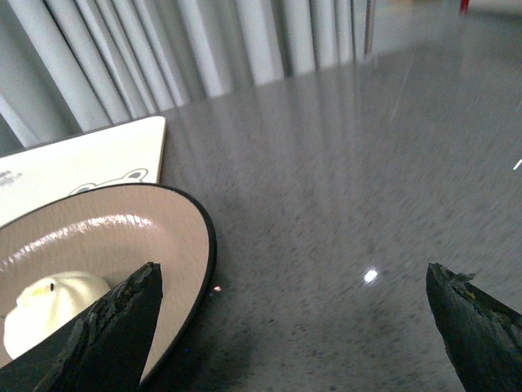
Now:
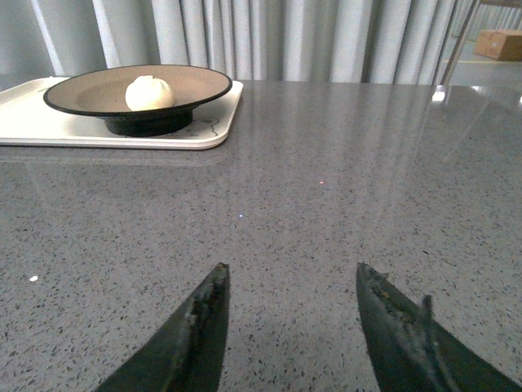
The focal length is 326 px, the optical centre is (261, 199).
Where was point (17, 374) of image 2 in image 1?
out of view
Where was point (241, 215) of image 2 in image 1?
hidden
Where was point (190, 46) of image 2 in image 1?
[99, 92]
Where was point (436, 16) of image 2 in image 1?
out of view
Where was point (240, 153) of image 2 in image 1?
hidden
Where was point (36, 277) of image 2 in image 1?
out of view
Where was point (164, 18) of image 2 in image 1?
[60, 72]
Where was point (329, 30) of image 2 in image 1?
[237, 34]
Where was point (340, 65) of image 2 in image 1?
[259, 66]
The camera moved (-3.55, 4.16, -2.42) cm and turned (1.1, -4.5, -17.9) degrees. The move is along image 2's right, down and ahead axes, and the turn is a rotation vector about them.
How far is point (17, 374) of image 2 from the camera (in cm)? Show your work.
Same point in image 1: out of view, so can't triangulate
Estimated depth ≈ 15.8 cm
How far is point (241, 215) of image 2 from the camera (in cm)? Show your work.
Same point in image 1: hidden, so can't triangulate
Estimated depth ≈ 27.0 cm
